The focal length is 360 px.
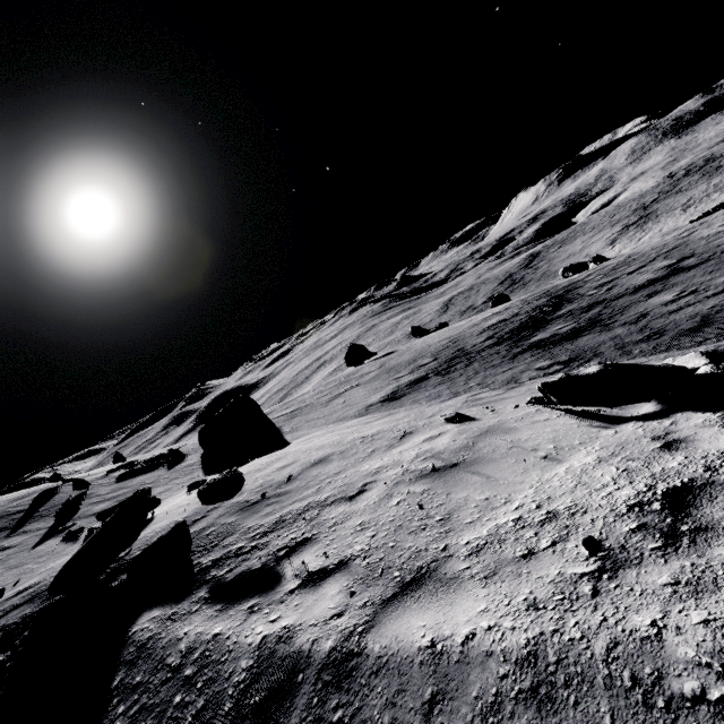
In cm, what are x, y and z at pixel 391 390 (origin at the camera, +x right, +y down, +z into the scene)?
(136, 131, 1642)

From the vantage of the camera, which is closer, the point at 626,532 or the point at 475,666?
the point at 475,666

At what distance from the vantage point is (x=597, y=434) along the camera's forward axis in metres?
5.38

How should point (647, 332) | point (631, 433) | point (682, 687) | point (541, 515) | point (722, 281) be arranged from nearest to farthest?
point (682, 687)
point (541, 515)
point (631, 433)
point (647, 332)
point (722, 281)

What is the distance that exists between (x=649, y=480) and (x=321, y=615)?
10.5 feet

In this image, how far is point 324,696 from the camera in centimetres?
250

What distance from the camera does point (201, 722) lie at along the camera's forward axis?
2830mm

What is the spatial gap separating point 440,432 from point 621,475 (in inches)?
163

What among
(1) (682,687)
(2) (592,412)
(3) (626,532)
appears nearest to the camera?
(1) (682,687)

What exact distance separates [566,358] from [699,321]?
358cm

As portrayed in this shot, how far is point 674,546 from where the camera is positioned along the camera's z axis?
228cm

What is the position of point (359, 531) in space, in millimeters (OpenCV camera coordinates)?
(-35, 2122, 4543)

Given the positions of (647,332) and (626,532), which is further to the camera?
(647,332)

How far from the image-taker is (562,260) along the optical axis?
60344 millimetres

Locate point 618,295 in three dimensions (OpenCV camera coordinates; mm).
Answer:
(11347, -2931, 16031)

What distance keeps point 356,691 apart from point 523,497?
2.64 m

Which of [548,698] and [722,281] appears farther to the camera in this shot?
[722,281]

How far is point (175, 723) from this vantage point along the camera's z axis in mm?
2936

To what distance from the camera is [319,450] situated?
973 cm

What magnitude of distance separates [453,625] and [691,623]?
128cm

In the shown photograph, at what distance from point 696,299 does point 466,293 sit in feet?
224

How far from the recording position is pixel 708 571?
197 cm

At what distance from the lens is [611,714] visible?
163 centimetres
